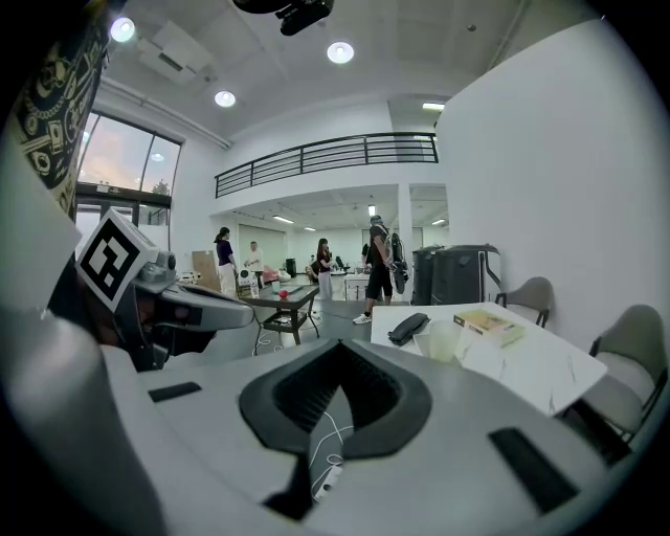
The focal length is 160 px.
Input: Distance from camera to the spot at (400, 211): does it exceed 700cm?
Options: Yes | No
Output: No
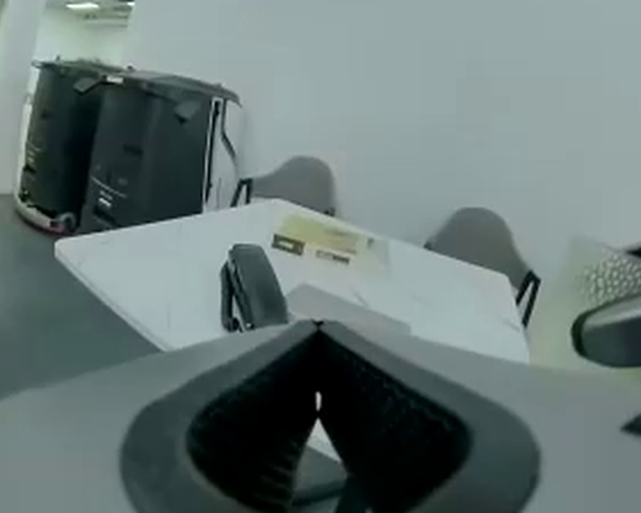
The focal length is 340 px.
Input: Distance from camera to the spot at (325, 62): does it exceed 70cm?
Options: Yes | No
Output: Yes
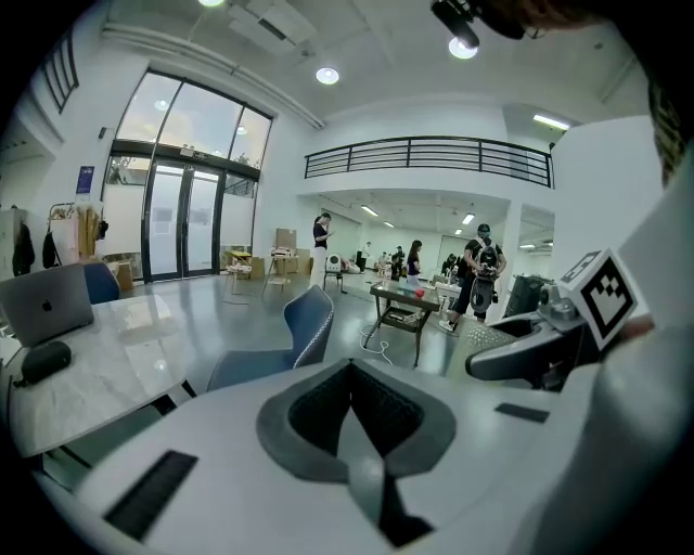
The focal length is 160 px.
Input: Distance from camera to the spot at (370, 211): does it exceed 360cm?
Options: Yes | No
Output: Yes
